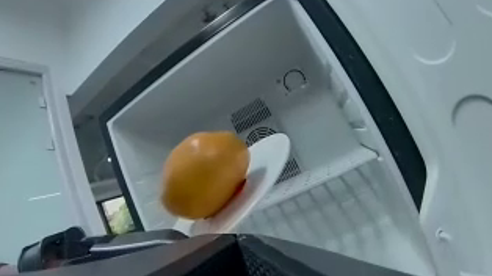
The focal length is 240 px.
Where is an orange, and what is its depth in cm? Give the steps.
Location: (206, 170)
Endpoints: (205, 132), (205, 217)
Apparent size = 217 − 132 = 85 px
Real size ≈ 6.7 cm
Depth = focal length × real size ÷ apparent size = 240 × 6.7 ÷ 85 = 18.9 cm
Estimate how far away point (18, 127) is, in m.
1.270
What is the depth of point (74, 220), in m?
1.321
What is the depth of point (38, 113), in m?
1.440
